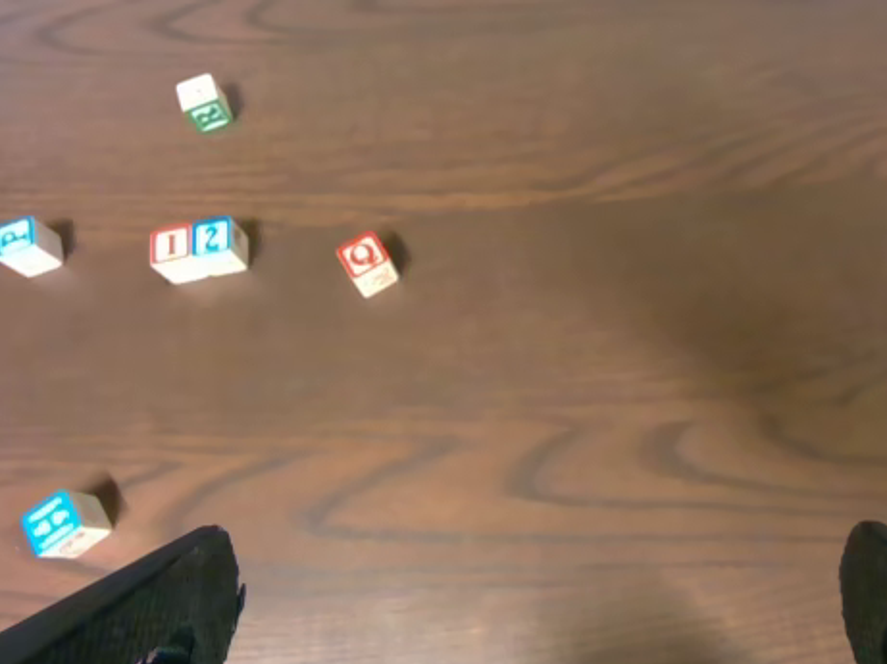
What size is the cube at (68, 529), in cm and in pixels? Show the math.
Real size: about 4.2 cm
Endpoints: (48, 497), (82, 553)
Apparent size = sqrt((82 - 48)^2 + (553 - 497)^2) = 66 px
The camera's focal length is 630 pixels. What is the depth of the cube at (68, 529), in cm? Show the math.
Distance = focal length * real size / apparent size = 630 * 4.2 / 66 = 40.1 cm
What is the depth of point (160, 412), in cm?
44.3
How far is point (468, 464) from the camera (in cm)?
41.8
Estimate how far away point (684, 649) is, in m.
0.371
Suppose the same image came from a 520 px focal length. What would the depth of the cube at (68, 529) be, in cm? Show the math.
Distance = focal length * real size / apparent size = 520 * 4.2 / 66 = 33.1 cm
